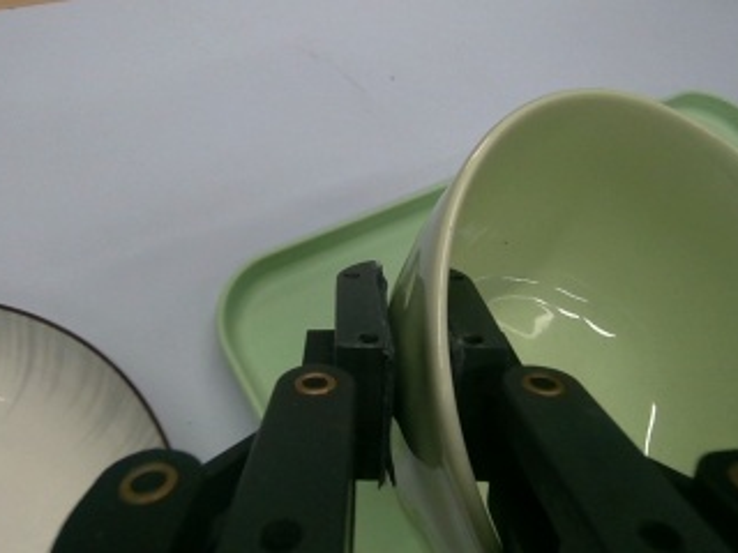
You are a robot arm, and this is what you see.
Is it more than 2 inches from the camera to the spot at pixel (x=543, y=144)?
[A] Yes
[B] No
A

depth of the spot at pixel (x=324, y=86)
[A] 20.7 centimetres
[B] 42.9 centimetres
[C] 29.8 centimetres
C

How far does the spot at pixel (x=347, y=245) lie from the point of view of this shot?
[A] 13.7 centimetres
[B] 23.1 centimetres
B

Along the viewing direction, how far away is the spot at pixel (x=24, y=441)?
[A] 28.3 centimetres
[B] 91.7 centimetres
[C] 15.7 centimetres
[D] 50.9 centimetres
C

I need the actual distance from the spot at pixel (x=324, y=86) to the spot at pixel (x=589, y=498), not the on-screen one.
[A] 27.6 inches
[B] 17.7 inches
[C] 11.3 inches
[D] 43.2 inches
C

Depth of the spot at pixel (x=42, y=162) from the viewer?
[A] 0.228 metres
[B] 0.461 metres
A

